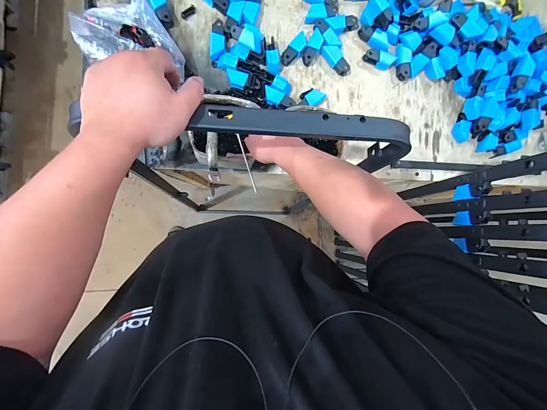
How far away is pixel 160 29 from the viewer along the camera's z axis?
1.774 feet

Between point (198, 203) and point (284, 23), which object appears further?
point (198, 203)

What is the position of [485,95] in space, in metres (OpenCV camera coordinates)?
(0.565, -0.292, 0.677)

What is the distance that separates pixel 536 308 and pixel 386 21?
706 mm

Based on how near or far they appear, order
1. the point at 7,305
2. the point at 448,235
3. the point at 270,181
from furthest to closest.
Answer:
1. the point at 270,181
2. the point at 448,235
3. the point at 7,305

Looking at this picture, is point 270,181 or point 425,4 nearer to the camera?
point 425,4

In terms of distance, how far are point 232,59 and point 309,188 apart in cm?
39.9

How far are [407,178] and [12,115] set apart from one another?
5.694ft

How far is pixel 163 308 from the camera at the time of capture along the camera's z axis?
0.234 meters

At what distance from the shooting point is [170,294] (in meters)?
0.251

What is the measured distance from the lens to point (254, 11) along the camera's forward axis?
0.616m

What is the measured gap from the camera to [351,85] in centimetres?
67.0

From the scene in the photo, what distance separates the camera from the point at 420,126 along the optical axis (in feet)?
2.275

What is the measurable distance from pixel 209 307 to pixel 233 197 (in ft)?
3.780

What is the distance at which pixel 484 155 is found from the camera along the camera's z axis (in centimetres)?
71.5

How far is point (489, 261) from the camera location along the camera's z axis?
52.8cm

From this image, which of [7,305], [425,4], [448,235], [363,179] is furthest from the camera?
[425,4]

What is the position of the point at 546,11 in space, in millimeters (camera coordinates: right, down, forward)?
(880, -624, 818)

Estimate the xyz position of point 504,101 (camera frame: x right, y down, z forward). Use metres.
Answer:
(0.624, -0.280, 0.688)

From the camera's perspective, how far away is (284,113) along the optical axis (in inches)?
13.27

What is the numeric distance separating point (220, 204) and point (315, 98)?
0.869m

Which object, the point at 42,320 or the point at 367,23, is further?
the point at 367,23

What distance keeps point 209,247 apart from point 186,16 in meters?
0.613
